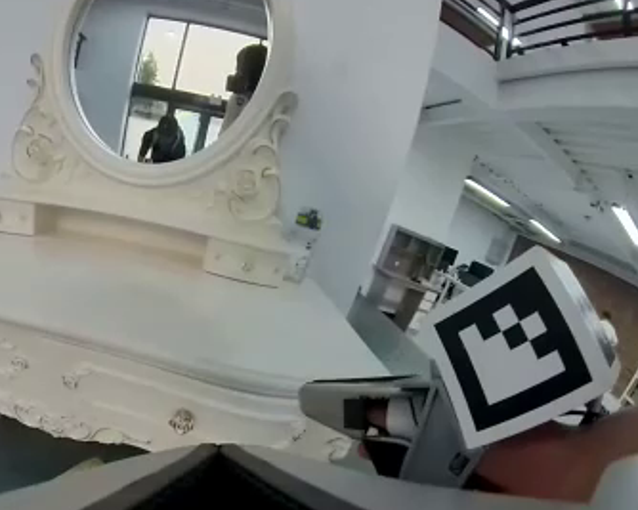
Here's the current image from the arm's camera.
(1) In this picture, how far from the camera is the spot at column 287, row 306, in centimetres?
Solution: Approximately 54.3 centimetres
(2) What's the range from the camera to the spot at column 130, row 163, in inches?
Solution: Approximately 21.4 inches
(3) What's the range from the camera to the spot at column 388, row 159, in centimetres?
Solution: Approximately 79.4 centimetres
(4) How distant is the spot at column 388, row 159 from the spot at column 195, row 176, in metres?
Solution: Approximately 0.494 metres
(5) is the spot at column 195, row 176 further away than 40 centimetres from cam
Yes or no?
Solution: Yes
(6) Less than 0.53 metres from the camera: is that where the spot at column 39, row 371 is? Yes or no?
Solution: Yes
